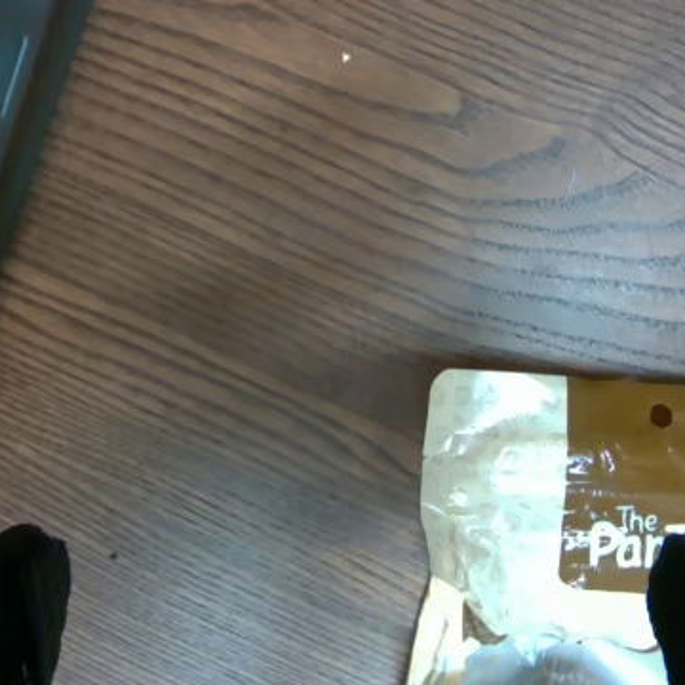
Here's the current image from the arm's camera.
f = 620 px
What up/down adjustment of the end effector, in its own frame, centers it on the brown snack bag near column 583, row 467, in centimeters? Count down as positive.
4.6
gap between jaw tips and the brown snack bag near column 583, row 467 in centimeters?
12.0
